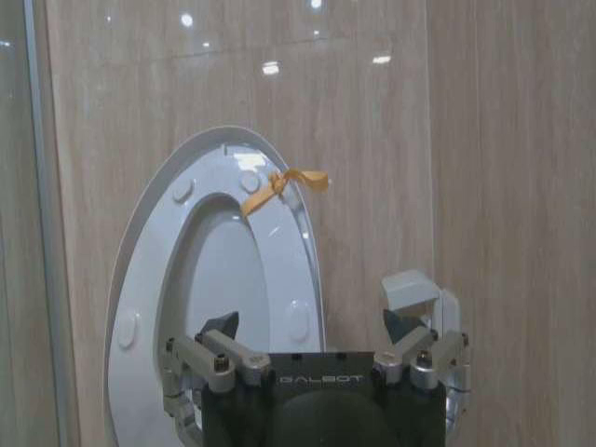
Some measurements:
Tell me the distance from the camera to the point at (179, 80). A rough figure will do.
Answer: approximately 83 centimeters
Tell me the distance from the camera to the point at (132, 191). A rough figure will do.
Answer: approximately 84 centimeters
Tell me the distance from the camera to the point at (288, 214). A rough figure will do.
Answer: approximately 52 centimeters
Tell me the distance from the camera to the point at (413, 306). A rough figure will do.
Answer: approximately 69 centimeters
Tell me the distance from the camera to the point at (313, 303). A rough figure will do.
Answer: approximately 47 centimeters
Tell me the distance from the camera to the point at (525, 102). A rough figure will do.
Answer: approximately 40 centimeters
Find the depth of the point at (101, 91). A rough figure will do.
Answer: approximately 85 centimeters
